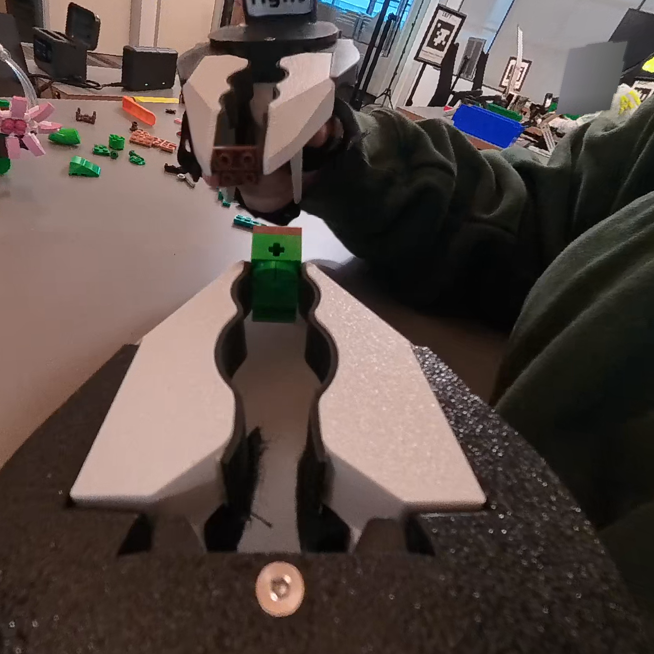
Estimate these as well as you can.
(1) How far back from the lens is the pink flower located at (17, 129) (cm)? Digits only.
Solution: 26
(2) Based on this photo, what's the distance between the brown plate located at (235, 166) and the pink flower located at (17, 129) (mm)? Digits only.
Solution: 246
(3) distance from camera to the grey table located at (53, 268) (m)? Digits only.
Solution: 0.23
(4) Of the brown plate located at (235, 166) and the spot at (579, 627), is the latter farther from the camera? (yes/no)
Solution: no
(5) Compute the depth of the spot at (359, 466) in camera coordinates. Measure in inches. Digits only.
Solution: 3
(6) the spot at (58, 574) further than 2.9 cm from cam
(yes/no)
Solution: yes
